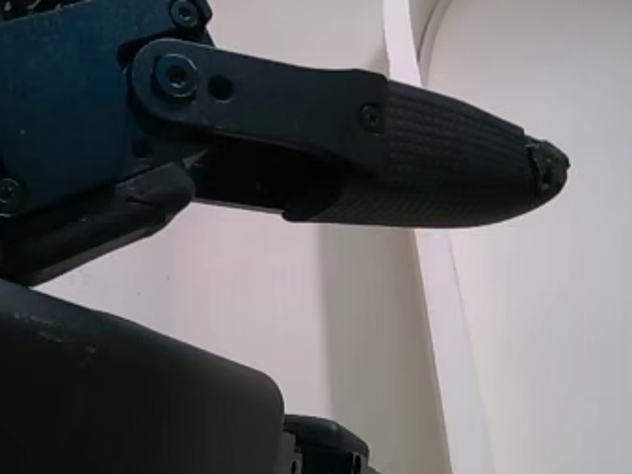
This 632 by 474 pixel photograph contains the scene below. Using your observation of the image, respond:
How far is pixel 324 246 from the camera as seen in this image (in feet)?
3.326

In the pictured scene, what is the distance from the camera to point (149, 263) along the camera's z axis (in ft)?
2.286

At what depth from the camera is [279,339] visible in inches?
37.70

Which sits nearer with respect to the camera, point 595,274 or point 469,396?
point 469,396

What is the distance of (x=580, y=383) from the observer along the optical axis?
2.727ft

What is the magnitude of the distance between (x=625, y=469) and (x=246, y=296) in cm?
47.5

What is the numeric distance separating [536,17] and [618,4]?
0.108 meters

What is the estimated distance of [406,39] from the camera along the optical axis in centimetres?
90.2

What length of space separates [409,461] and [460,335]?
215mm

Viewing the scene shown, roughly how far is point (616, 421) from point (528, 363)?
0.101 metres

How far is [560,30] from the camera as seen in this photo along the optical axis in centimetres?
107.5

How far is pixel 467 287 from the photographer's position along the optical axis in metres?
0.908

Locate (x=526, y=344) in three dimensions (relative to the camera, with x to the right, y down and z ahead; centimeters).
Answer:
(23.4, 12.0, 86.2)

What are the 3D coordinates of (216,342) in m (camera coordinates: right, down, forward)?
(-0.132, 0.138, 0.958)

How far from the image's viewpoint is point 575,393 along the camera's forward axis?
32.59 inches

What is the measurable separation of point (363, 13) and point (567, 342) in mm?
602

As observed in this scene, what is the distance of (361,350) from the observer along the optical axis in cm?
94.1

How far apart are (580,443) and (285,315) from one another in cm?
37.3

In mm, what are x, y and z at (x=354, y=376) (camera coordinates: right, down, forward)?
(44, 171, 927)

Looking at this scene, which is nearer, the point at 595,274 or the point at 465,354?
the point at 465,354
